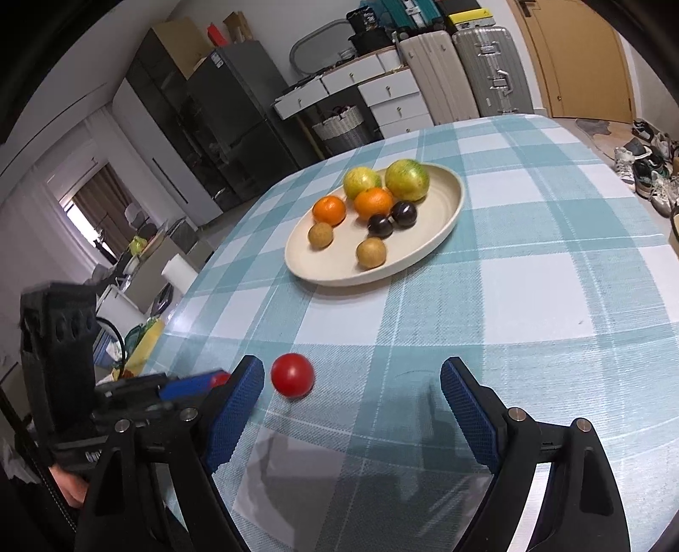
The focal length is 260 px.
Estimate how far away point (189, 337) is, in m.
0.325
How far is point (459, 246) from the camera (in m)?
0.214
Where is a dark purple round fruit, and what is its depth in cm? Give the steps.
Position in the image: (404, 213)
Edge pixels: (390, 214), (417, 214)
Apparent size = 417 - 390 = 27 px
True size ≈ 2.7 cm
Distance = focal length × true size / apparent size = 260 × 2.7 / 27 = 26.0 cm
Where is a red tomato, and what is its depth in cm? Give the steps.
Position in the image: (293, 376)
Edge pixels: (270, 375), (314, 375)
Apparent size = 314 - 270 = 44 px
True size ≈ 3.1 cm
Distance = focal length × true size / apparent size = 260 × 3.1 / 44 = 18.3 cm
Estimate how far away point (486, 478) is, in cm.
9.7
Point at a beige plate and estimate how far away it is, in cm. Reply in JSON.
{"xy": [333, 267], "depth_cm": 26.7}
